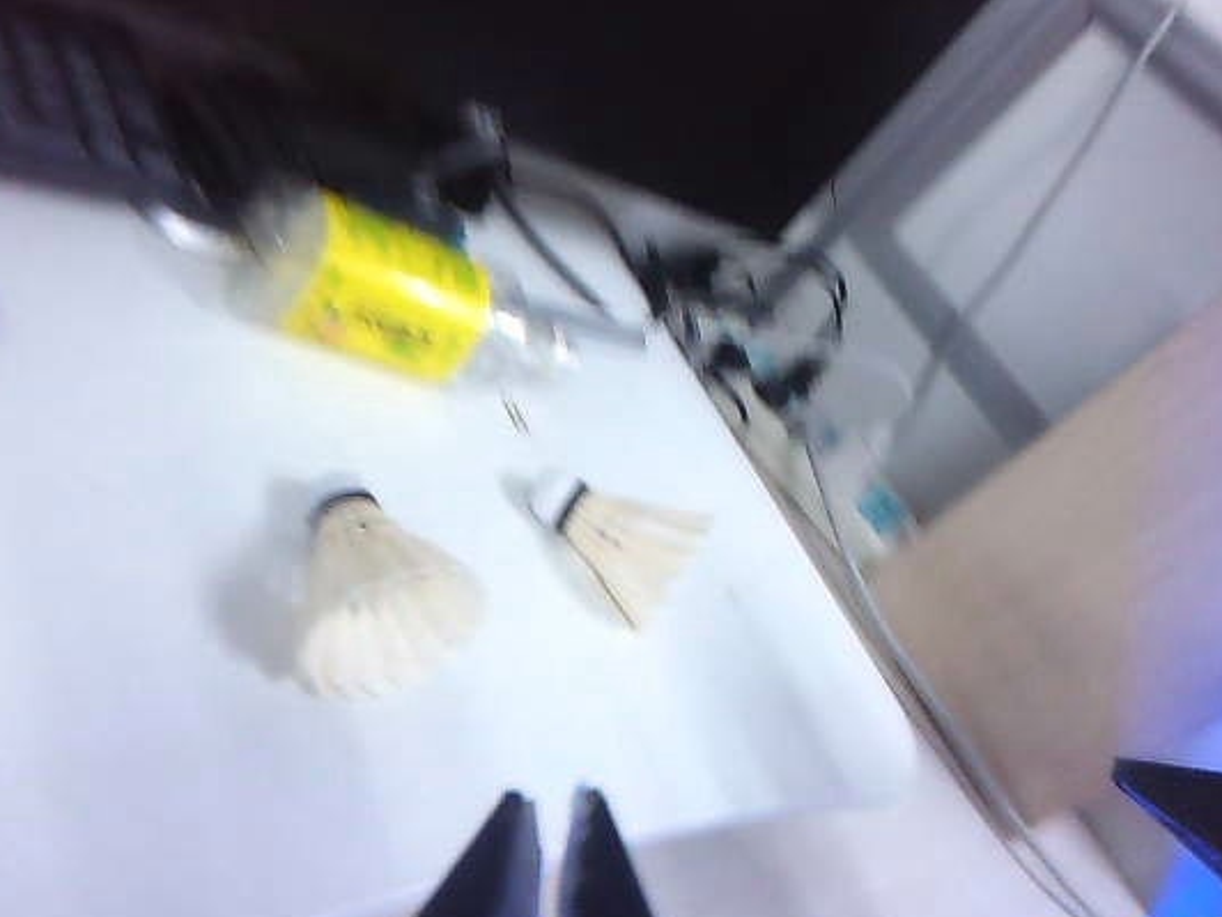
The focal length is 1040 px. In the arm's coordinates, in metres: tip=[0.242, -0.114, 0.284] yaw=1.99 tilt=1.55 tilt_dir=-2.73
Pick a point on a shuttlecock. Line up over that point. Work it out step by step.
Shuttlecock: at (632, 548)
Spot straight below the gripper: below the image
Error right in the image: about 0.127 m
Error up in the image: about 0.324 m
Image right, in the arm's axes = (cos(yaw), sin(yaw)) = (cos(1.99), sin(1.99)) = (-0.407, 0.913)
Image up, in the arm's axes = (-sin(yaw), cos(yaw)) = (-0.913, -0.407)
Move = error right * image right + error up * image up = 0.127 * (-0.407, 0.913) + 0.324 * (-0.913, -0.407) = (-0.348, -0.016) m
Goal = tip + move = (0.242, -0.114) + (-0.348, -0.016) = (-0.106, -0.130) m
Length of the move = sqrt((-0.348)^2 + (-0.016)^2) = 0.348 m
Lined up to begin with (within 0.02 m)? 0.348 >= 0.02, so no
